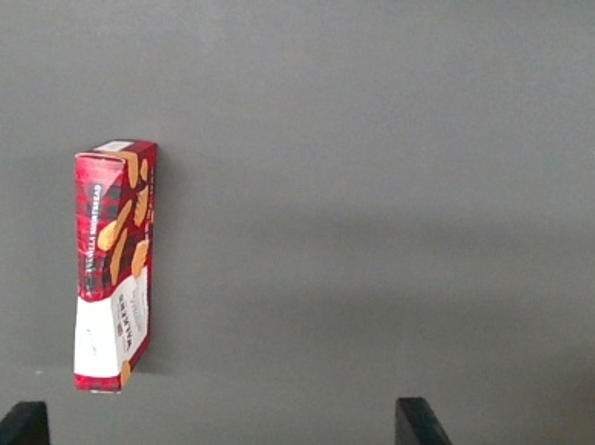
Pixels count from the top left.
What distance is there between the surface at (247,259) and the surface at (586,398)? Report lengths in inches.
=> 14.6
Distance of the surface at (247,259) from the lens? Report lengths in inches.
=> 21.8
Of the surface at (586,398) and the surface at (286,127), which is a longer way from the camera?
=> surface at (586,398)
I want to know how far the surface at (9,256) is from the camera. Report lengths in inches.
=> 21.2
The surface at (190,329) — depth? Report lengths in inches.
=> 22.5
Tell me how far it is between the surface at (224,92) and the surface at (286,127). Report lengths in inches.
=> 2.5
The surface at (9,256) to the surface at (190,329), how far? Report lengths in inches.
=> 7.2
